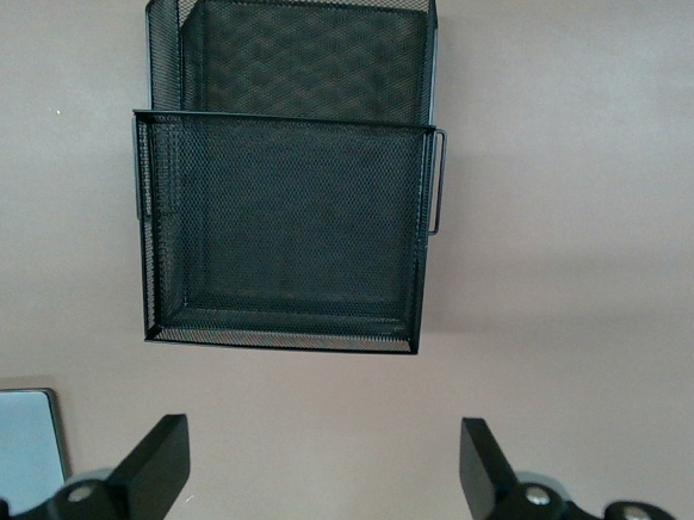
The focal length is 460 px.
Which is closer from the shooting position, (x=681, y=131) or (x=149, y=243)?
(x=149, y=243)

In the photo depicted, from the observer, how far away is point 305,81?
0.507 meters

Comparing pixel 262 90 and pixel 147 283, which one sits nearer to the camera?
pixel 147 283

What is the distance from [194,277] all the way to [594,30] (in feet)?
1.688

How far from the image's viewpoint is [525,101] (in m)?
0.506

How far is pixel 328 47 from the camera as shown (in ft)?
1.635

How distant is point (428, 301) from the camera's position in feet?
1.817

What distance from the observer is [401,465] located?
59.9 cm

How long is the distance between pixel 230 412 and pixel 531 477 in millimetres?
400

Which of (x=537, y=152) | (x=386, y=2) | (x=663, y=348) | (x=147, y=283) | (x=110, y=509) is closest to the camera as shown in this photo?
(x=110, y=509)

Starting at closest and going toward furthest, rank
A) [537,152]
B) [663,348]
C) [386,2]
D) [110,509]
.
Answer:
[110,509]
[386,2]
[537,152]
[663,348]

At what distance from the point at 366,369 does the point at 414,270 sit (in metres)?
0.202

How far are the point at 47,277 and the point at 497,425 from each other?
0.588 meters

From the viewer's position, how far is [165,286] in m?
0.432

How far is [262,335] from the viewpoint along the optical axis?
0.420 meters

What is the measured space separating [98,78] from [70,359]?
341 mm

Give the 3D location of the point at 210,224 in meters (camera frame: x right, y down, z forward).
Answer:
(-0.153, -0.040, 0.523)

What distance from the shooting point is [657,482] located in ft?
1.942

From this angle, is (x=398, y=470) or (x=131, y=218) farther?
(x=398, y=470)

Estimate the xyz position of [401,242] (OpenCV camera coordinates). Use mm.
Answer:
(62, -20, 526)

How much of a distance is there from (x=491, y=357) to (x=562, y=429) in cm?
14.0

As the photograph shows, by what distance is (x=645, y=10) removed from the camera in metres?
0.484

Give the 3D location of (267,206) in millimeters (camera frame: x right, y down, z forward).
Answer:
(-89, -60, 522)
